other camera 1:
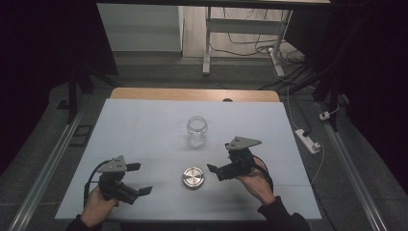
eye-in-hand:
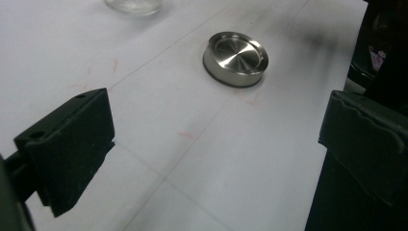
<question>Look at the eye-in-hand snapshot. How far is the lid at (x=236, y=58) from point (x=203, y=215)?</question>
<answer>My estimate is 15.9 cm.</answer>
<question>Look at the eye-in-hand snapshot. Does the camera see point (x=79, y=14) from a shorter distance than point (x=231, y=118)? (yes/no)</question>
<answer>No.</answer>
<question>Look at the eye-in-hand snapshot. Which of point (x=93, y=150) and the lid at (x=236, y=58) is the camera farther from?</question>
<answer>The lid at (x=236, y=58) is more distant.</answer>
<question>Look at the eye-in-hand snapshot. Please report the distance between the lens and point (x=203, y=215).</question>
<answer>I'd say 14.6 cm.</answer>
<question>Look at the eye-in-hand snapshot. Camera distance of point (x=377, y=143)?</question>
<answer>6.4 cm or so.</answer>
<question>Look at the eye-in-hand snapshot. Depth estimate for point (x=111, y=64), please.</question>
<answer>Estimated at 20.6 cm.</answer>
